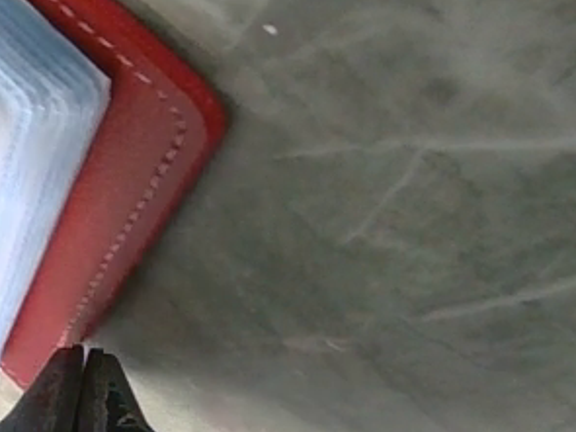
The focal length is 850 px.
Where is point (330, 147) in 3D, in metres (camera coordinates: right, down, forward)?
(0.004, -0.007, 0.094)

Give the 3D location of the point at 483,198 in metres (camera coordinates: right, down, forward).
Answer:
(0.019, -0.002, 0.088)

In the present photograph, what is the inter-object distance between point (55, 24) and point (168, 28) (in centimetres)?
1.5

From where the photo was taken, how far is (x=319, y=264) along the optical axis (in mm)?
106

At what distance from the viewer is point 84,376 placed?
0.399 ft

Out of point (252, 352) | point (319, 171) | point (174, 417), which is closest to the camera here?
point (319, 171)

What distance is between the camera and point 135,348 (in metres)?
0.144

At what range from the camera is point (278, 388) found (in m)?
0.127

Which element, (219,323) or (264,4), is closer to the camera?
(264,4)

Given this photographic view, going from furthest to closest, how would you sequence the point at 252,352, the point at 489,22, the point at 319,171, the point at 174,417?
the point at 174,417
the point at 252,352
the point at 319,171
the point at 489,22

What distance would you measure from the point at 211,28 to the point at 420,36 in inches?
0.92

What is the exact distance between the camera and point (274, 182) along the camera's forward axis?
10.2 centimetres

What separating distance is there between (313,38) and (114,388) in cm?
5.7

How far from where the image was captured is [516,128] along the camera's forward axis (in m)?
0.082

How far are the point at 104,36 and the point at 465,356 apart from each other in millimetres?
56

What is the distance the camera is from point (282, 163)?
3.91 inches

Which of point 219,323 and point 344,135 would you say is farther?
point 219,323

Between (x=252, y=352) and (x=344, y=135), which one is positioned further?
(x=252, y=352)

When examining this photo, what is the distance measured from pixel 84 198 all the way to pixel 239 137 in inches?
1.07

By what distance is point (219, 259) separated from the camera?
116mm

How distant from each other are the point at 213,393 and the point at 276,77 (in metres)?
0.065

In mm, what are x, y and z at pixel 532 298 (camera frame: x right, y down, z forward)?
(25, 9, 93)

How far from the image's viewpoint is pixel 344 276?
105 mm
